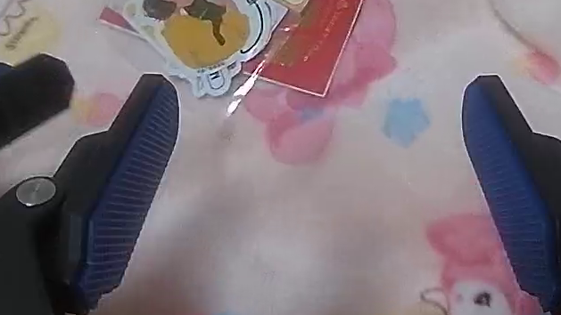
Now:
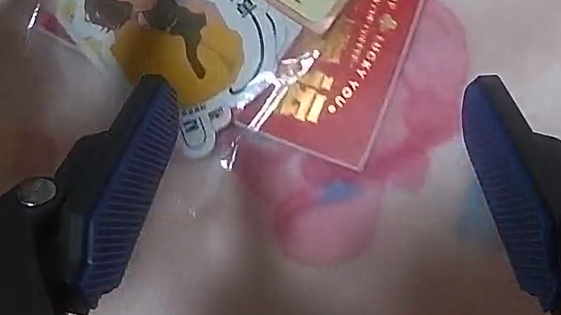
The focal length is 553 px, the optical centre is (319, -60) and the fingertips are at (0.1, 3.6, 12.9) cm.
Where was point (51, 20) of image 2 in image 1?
[118, 17]
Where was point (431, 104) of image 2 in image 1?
[371, 53]
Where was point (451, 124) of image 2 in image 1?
[385, 66]
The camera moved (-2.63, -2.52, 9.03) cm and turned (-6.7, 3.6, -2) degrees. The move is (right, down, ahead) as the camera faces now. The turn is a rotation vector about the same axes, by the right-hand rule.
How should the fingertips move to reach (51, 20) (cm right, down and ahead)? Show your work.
Same point in image 1: (118, 17)
Lens distortion: significant, but it mostly cancels in the depth
With the camera's turn undone = (118, 17) rotated by (6.7, -3.6, 2) degrees = (78, -55)
Parallax in y = -55 - 20 = -75 px
Pixels from centre = -55 - (-60) = 5 px
Depth = (focal length * move down - pixels from centre * move ahead) / parallax = (553 * (-2.52) - 5 * 9.03) / (-75) = (-1393.56 - 45.15) / (-75) = -1438.71 / (-75) = 19.2 cm
Right of the camera ~ -10.3 cm
Down from the camera ~ 3.1 cm
Offset = (right, down, depth) - fingertips = (-10.3, 3.1, 19.2) - (0.1, 3.6, 12.9) = (-10.4, -0.5, 6.3) cm
Between the fingers? no
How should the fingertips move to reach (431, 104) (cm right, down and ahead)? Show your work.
Same point in image 1: (371, 53)
Lens distortion: small
With the camera's turn undone = (371, 53) rotated by (6.7, -3.6, 2) degrees = (333, -12)
Parallax in y = -12 - 104 = -116 px
Pixels from centre = -12 - (-60) = 48 px
Depth = (focal length * move down - pixels from centre * move ahead) / parallax = (553 * (-2.52) - 48 * 9.03) / (-116) = (-1393.56 - 433.44) / (-116) = -1827 / (-116) = 15.8 cm
Right of the camera ~ 3.3 cm
Down from the camera ~ 4.9 cm
Offset = (right, down, depth) - fingertips = (3.3, 4.9, 15.8) - (0.1, 3.6, 12.9) = (3.2, 1.3, 2.9) cm
Between the fingers? no
